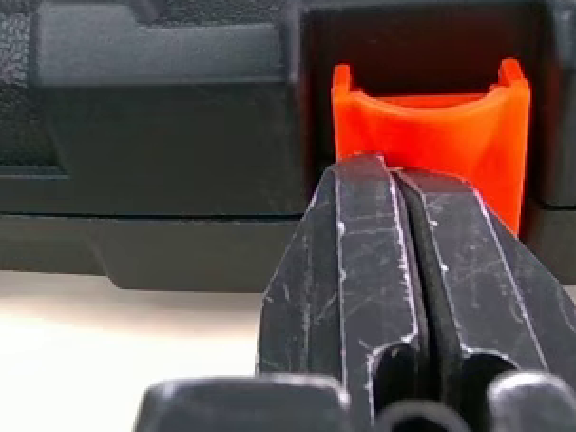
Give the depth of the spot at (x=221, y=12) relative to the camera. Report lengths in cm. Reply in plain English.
10.9 cm from the camera.
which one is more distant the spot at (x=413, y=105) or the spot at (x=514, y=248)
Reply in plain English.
The spot at (x=413, y=105) is further.
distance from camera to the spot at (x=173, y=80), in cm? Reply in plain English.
The camera is 10.7 cm from the spot at (x=173, y=80).
